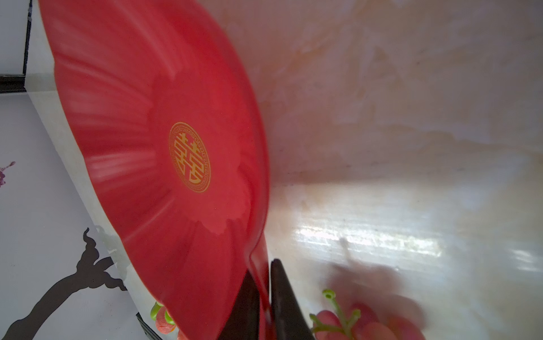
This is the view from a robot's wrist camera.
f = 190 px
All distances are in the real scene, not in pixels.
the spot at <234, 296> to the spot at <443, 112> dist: 0.16 m
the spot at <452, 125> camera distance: 0.07 m
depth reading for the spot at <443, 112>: 0.07 m
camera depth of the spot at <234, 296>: 0.14 m
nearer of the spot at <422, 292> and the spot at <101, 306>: the spot at <422, 292>
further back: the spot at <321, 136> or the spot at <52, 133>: the spot at <52, 133>
